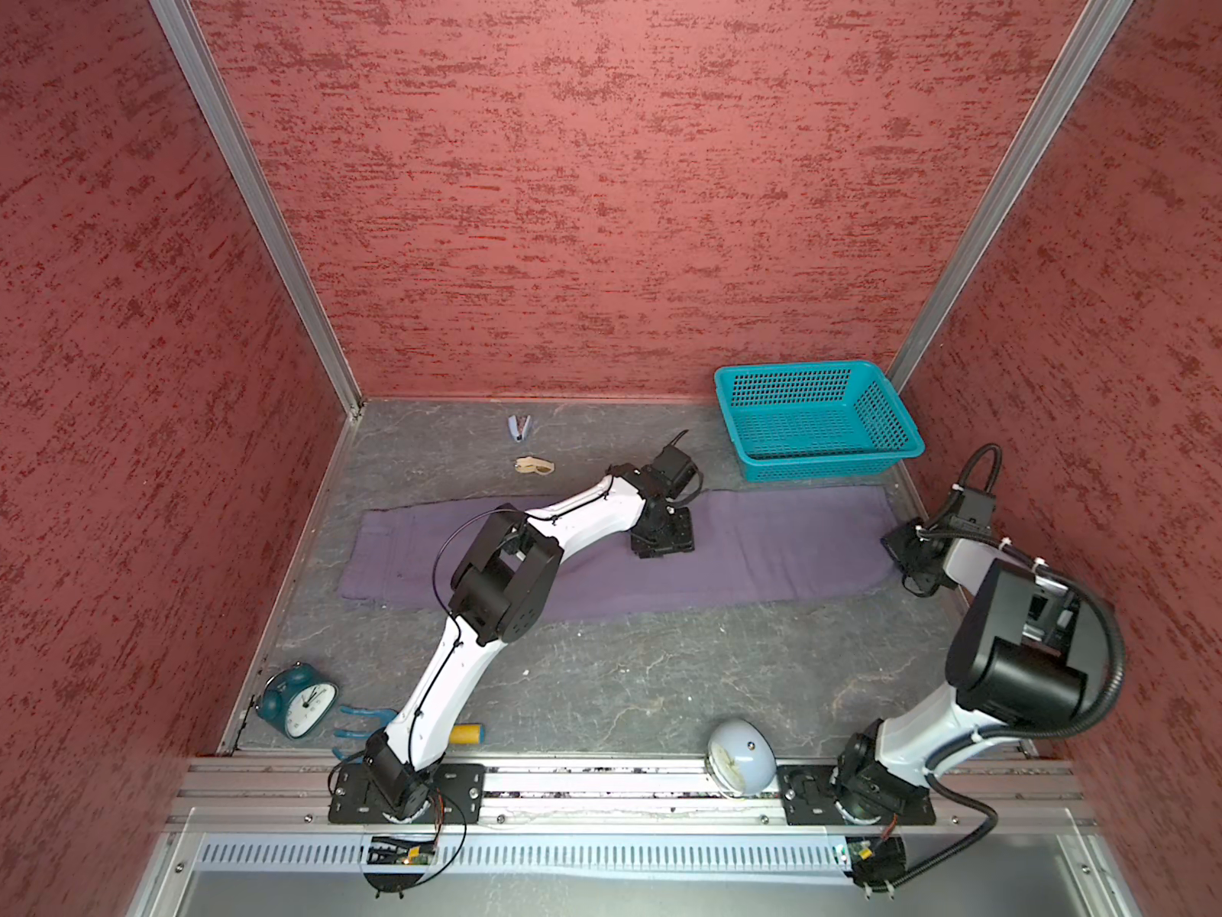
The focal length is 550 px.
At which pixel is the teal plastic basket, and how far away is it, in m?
(816, 417), 1.214 m
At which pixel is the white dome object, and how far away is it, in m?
(738, 752), 0.716 m
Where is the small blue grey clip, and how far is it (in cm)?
(517, 425), 117.1 cm
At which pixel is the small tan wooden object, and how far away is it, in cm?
(528, 464), 110.4 cm
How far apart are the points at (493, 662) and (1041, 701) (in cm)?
68.7
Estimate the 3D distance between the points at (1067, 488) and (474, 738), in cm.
91.5
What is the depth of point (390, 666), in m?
0.868
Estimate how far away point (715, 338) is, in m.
1.135
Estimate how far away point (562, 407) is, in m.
1.237
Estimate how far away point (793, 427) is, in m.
1.194
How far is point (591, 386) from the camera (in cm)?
124.5
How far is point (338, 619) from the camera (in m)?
0.922
